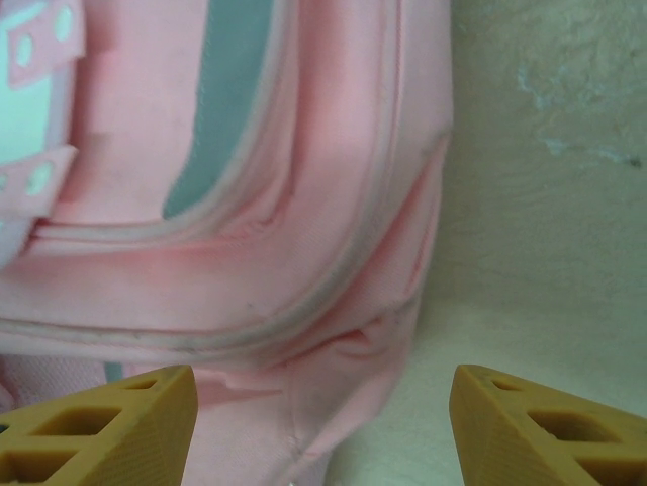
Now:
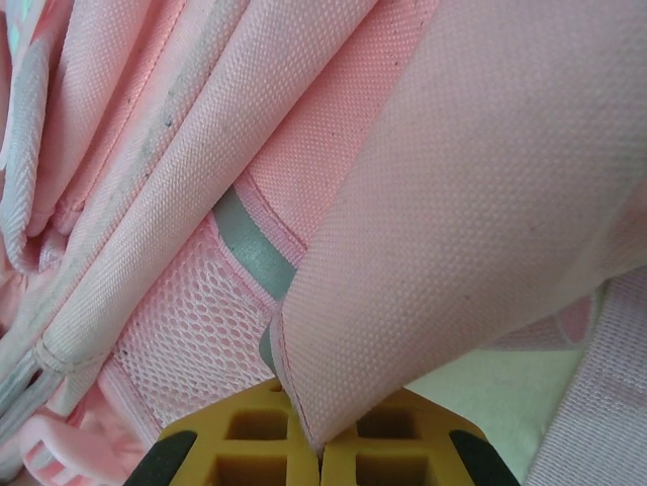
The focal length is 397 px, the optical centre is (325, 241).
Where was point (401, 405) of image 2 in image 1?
on the gripper
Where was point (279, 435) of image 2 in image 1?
on the gripper
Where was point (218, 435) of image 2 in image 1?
on the gripper
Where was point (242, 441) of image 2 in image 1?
on the gripper
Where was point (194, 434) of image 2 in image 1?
on the gripper
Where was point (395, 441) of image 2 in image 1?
on the gripper
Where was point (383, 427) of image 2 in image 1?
on the gripper
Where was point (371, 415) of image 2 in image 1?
on the gripper
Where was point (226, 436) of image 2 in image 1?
on the gripper
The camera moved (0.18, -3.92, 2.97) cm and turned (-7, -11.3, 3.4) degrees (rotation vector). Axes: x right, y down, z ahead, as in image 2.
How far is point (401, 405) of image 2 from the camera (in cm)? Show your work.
Match in image 1: it moves with the camera, so can't triangulate
Depth by eye ≈ 7.2 cm
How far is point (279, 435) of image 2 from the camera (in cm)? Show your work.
Match in image 1: it moves with the camera, so can't triangulate
Depth by eye ≈ 7.2 cm
